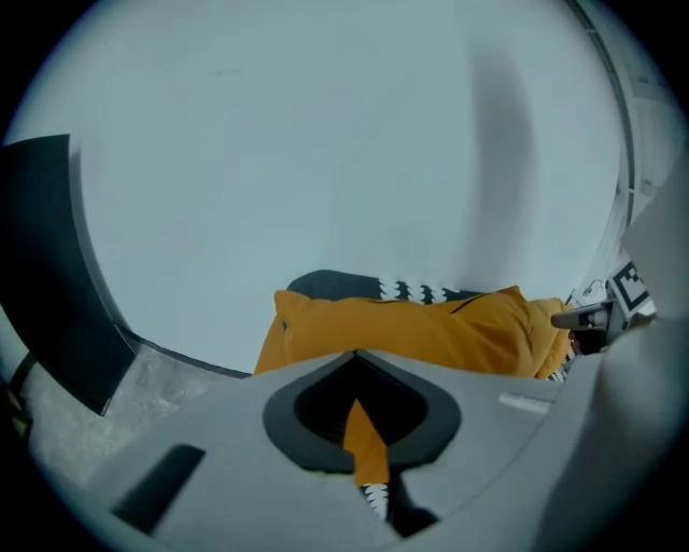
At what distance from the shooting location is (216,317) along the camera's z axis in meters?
0.396

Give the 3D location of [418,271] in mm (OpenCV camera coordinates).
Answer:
(171, -8, 379)

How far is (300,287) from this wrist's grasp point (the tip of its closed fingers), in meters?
0.247

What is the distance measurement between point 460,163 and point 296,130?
329mm

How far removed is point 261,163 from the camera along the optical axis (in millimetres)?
239

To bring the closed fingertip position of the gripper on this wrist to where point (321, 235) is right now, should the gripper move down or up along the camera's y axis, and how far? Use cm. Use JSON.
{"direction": "up", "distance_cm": 13.1}

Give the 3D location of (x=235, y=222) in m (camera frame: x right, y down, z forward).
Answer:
(-0.230, -0.105, 0.285)

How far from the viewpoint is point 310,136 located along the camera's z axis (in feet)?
0.747

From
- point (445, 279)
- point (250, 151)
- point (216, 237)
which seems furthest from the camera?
point (445, 279)

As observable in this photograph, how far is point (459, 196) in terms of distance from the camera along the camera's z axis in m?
0.301

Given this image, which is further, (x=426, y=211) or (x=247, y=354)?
(x=247, y=354)

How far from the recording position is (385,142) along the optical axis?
9.60 inches

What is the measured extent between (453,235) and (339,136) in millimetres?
325

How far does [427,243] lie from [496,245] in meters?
0.248

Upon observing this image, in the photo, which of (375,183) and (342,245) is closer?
(375,183)

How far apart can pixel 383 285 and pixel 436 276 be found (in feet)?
0.520

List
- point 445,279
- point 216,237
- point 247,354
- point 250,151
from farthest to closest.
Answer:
point 247,354 > point 445,279 > point 216,237 > point 250,151

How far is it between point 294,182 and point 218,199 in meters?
0.164

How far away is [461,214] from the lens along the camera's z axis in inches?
12.62

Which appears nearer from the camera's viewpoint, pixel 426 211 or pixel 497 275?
pixel 426 211

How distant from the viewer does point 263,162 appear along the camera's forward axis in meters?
0.239

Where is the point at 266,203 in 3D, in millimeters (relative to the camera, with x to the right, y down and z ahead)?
(-155, -135, 276)

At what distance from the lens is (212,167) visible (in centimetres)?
22.6

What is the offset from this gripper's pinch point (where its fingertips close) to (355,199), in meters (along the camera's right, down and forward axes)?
(0.006, -0.194, 0.181)

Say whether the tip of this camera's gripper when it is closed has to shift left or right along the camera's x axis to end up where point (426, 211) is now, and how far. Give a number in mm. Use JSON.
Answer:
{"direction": "right", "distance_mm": 159}

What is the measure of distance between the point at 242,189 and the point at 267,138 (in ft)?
0.340

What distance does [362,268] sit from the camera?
361mm
